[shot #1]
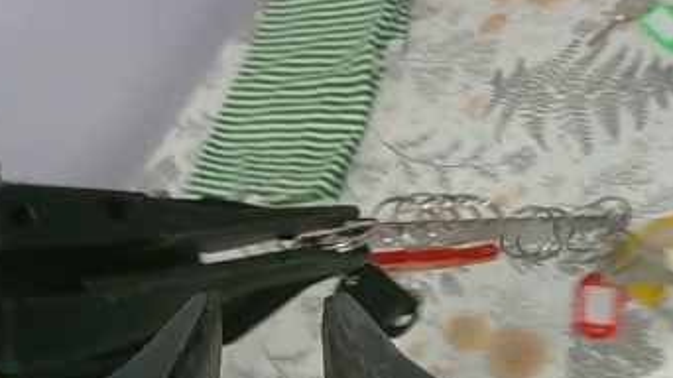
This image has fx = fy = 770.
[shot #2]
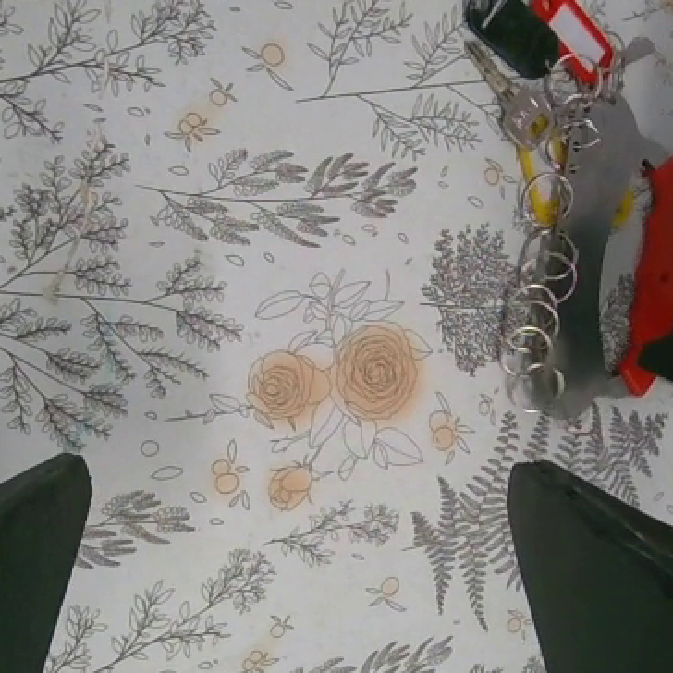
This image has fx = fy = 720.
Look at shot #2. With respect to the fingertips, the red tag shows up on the right side of the frame.
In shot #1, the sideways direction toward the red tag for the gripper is right.
